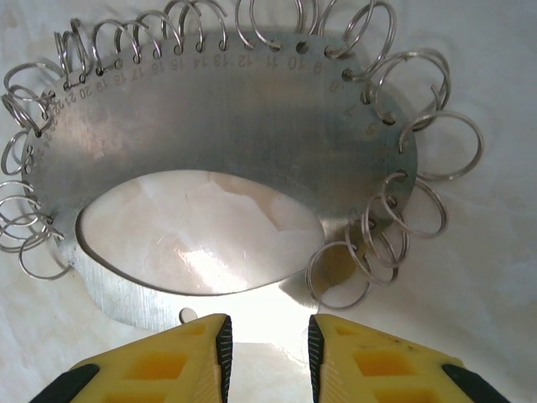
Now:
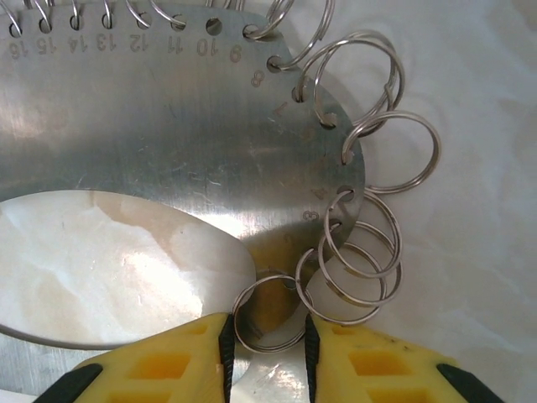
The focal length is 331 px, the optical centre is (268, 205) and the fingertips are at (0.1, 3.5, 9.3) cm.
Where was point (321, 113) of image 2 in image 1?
[383, 112]
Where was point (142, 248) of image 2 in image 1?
[247, 213]
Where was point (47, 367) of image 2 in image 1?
[156, 307]
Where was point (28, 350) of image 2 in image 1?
[143, 293]
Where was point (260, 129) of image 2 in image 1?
[334, 125]
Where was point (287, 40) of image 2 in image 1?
[359, 58]
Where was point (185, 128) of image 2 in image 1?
[276, 124]
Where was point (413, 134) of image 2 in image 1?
[460, 134]
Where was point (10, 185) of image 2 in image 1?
[142, 166]
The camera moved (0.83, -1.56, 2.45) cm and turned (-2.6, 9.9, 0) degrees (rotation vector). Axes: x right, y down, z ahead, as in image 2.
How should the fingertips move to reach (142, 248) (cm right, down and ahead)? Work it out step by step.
In image 1: (247, 213)
Lens distortion: small
Without the rotation = (247, 213) rotated by (2.6, -9.9, 0) degrees = (188, 198)
Disparity in y = 198 - 248 = -50 px
Pixels from centre = 198 - 205 = -7 px
Depth = (focal length * move down - pixels from centre * move ahead) / disparity = (331 * (-1.56) - (-7) * 2.45) / (-50) = (-516.36 - (-17.15)) / (-50) = -499.21 / (-50) = 10.0 cm
Right of the camera = (x - centre x) * depth / focal length = (142 - 268) * 10.0 / 331 = -3.8 cm
Down from the camera = (y - centre y) * depth / focal length = (248 - 205) * 10.0 / 331 = 1.3 cm
Offset = (right, down, depth) - fingertips = (-3.8, 1.3, 10.0) - (0.1, 3.5, 9.3) = (-3.9, -2.2, 0.7) cm
Would closing now pinch that exact spot? no
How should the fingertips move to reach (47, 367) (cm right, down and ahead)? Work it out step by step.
In image 1: (156, 307)
Lens distortion: small
Without the rotation = (156, 307) rotated by (2.6, -9.9, 0) degrees = (90, 298)
Disparity in y = 298 - 367 = -69 px
Pixels from centre = 298 - 205 = 93 px
Depth = (focal length * move down - pixels from centre * move ahead) / disparity = (331 * (-1.56) - 93 * 2.45) / (-69) = (-516.36 - 227.85) / (-69) = -744.21 / (-69) = 10.8 cm
Right of the camera = (x - centre x) * depth / focal length = (47 - 268) * 10.8 / 331 = -7.2 cm
Down from the camera = (y - centre y) * depth / focal length = (367 - 205) * 10.8 / 331 = 5.3 cm
Offset = (right, down, depth) - fingertips = (-7.2, 5.3, 10.8) - (0.1, 3.5, 9.3) = (-7.3, 1.8, 1.5) cm
Would closing now pinch that exact spot? no
